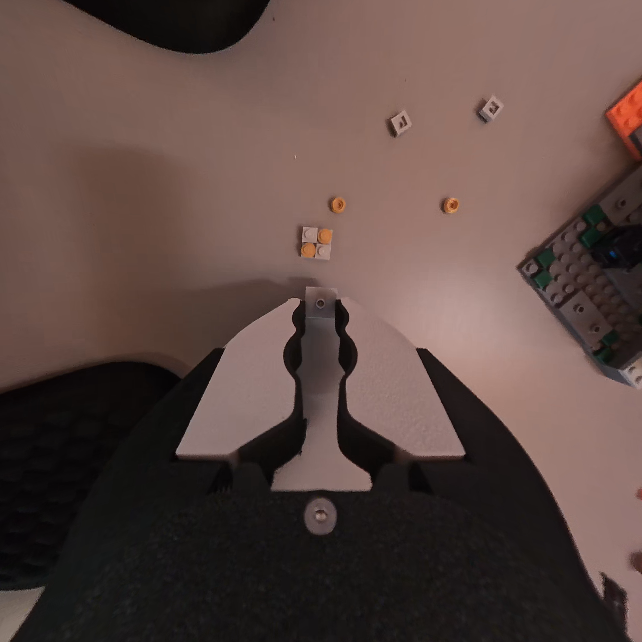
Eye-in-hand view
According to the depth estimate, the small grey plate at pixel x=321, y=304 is 147 mm from the camera.
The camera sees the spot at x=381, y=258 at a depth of 160 mm.
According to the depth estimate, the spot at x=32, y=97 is 140 mm from the camera.
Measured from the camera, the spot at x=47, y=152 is 146 mm away.
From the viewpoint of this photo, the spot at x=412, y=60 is 140 mm away.
